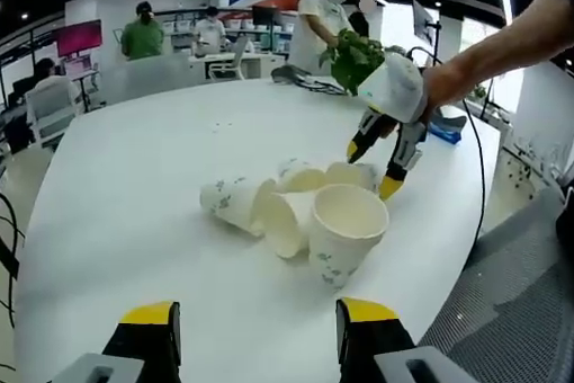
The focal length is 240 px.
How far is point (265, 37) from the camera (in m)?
3.684
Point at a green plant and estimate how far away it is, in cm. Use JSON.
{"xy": [356, 58], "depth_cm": 68.8}
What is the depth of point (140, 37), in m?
1.647
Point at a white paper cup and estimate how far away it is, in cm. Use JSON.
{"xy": [286, 212], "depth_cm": 25.8}
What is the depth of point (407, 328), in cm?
18.6
